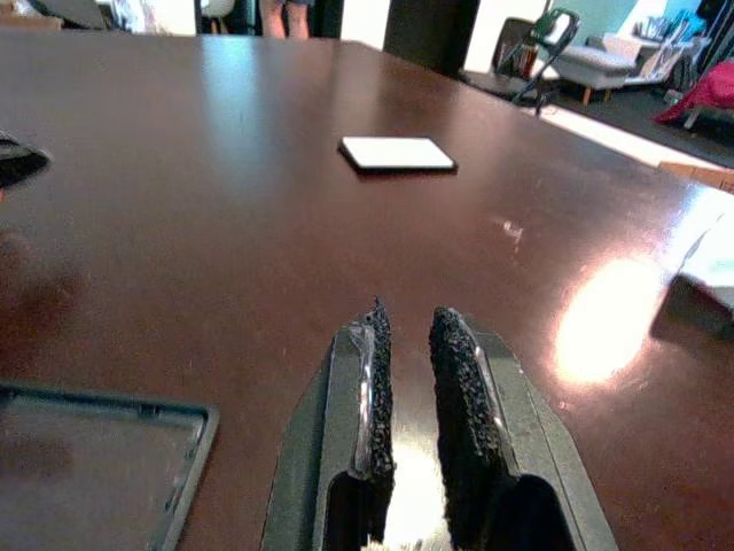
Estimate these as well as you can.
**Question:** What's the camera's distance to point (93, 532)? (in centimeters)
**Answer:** About 13.1cm.

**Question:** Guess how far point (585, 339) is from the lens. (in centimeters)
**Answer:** About 23.1cm.

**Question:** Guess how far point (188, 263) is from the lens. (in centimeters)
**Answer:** About 23.5cm.

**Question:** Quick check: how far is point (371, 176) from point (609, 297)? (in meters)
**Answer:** About 0.185m.

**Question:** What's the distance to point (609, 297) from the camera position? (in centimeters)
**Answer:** About 26.4cm.

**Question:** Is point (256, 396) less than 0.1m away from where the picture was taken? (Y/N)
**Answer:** N.

